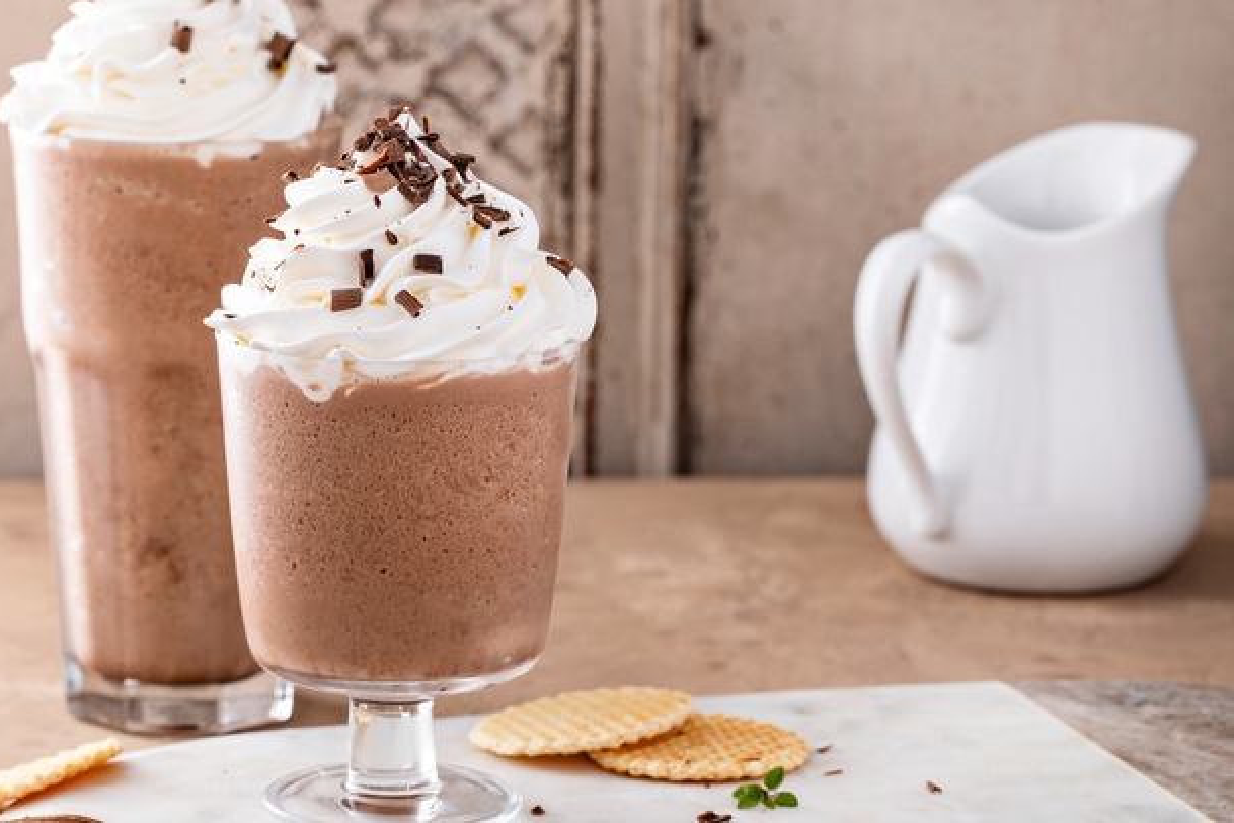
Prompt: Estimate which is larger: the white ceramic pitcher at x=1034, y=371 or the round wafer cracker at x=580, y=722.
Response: the white ceramic pitcher

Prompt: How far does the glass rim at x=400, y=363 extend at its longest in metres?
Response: approximately 0.082 meters

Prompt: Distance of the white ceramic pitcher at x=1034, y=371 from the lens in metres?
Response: approximately 0.913 meters

